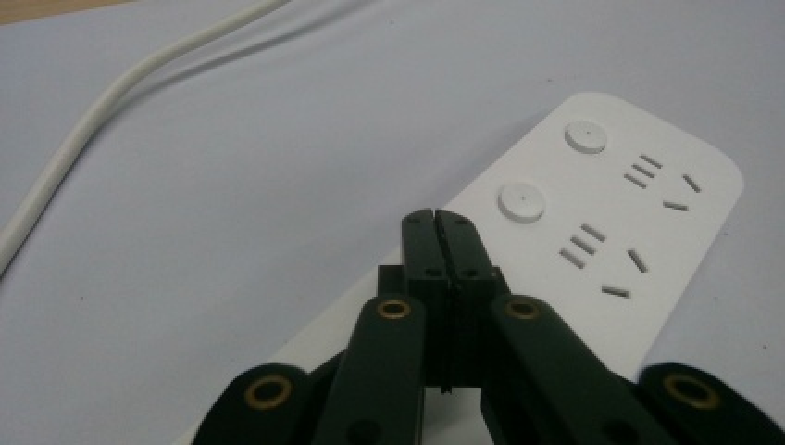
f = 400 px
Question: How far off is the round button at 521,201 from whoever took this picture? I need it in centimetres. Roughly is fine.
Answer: That's 13 centimetres.

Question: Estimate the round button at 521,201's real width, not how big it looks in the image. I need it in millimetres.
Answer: About 15 millimetres.

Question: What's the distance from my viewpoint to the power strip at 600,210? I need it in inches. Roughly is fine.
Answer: Estimated at 5 inches.

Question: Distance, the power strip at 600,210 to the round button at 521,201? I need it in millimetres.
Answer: About 26 millimetres apart.

